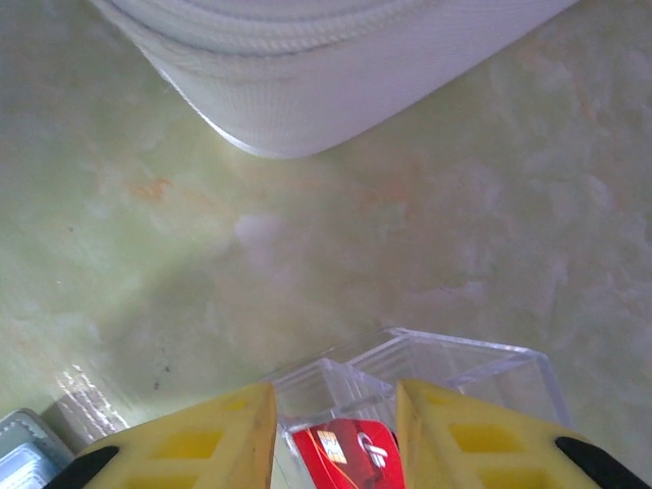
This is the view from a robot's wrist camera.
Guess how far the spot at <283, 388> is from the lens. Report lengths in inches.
I'd estimate 5.9 inches.
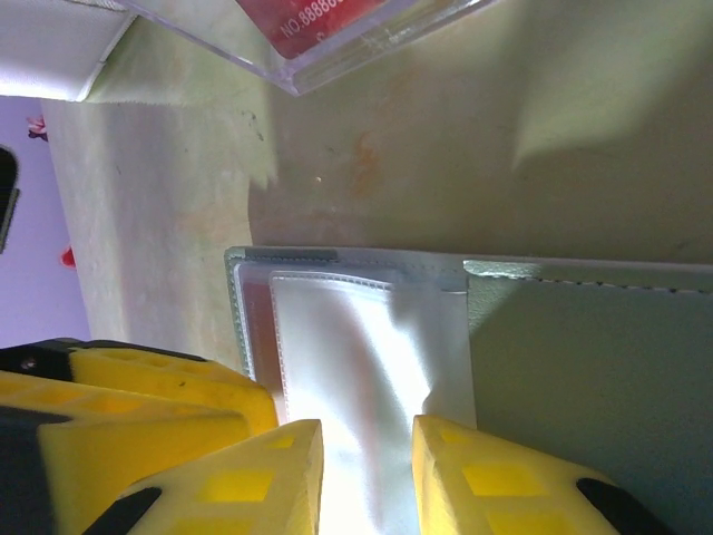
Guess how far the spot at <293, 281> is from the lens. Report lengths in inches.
I'd estimate 4.6 inches.
